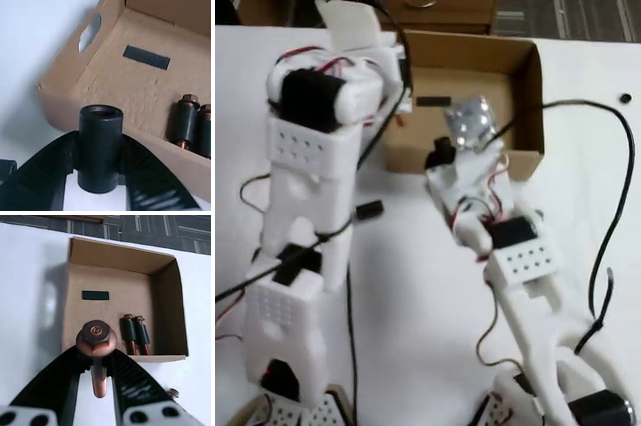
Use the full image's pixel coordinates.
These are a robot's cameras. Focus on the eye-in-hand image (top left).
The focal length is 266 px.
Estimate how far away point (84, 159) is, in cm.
13.0
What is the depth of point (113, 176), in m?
0.133
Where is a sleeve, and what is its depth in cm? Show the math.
Location: (100, 139)
Edge pixels: (97, 193), (102, 105)
Size in the image = √((102 − 97)² + (193 − 105)²) = 88 px
Actual size ≈ 4.4 cm
Depth = focal length × actual size ÷ size in the image = 266 × 4.4 ÷ 88 = 13.3 cm
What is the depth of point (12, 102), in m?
0.256
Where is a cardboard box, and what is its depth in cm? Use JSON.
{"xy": [192, 3], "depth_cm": 28.3}
